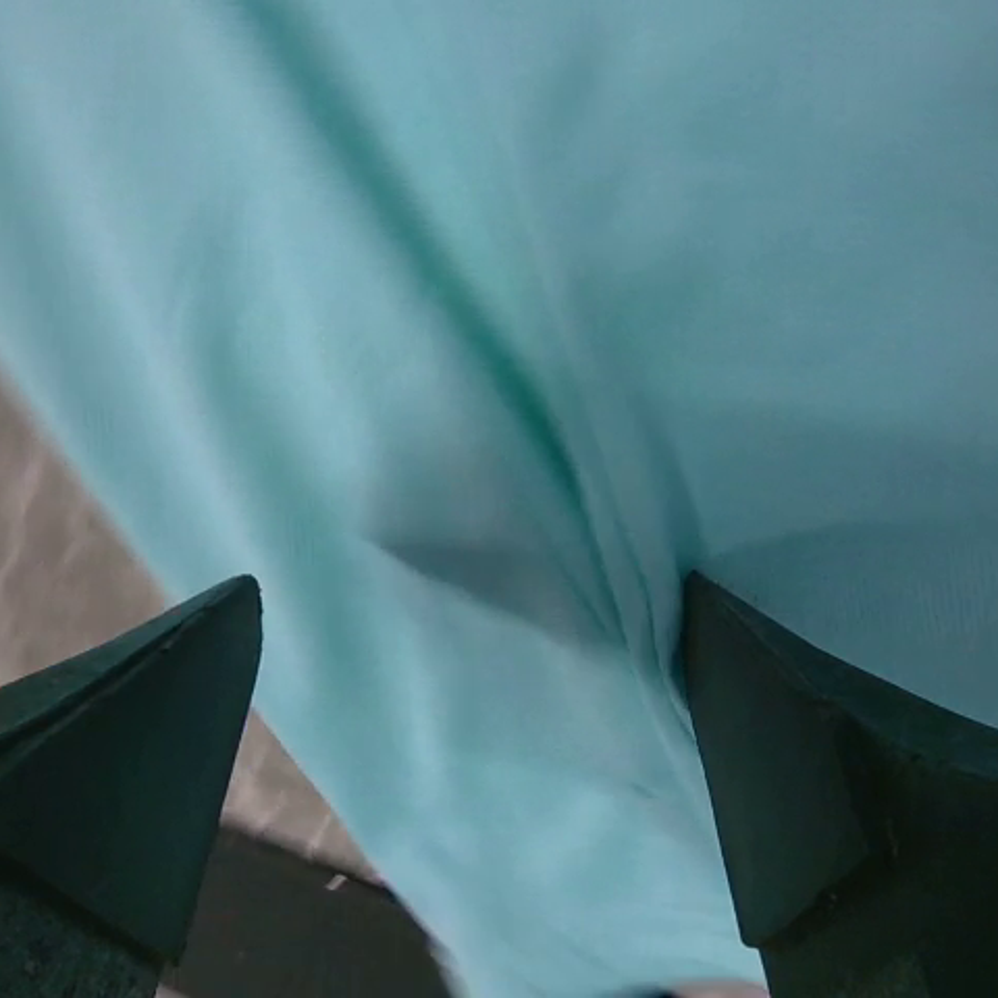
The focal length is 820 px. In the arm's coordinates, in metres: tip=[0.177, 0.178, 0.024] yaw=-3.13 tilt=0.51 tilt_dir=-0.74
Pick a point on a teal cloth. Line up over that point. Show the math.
Teal cloth: pixel (593, 300)
Going straight down, the gripper lands at: (495, 556)
Gap right in the picture ≈ 0.017 m
Gap up in the picture ≈ 0.053 m
Picture right, in the arm's axes = (cos(yaw), sin(yaw)) = (cos(-3.13), sin(-3.13)) = (-1.000, -0.012)
Picture up, in the arm's axes = (-sin(yaw), cos(yaw)) = (0.012, -1.000)
Move = gap right · picture right + gap up · picture up = 0.017 · (-1.000, -0.012) + 0.053 · (0.012, -1.000) = (-0.016, -0.053) m
Goal = tip + move = (0.177, 0.178) + (-0.016, -0.053) = (0.161, 0.125) m
Distance to move = √((-0.016)² + (-0.053)²) = 0.055 m
Lined up to begin with (within 0.02 m)? 0.055 ≥ 0.02, so no
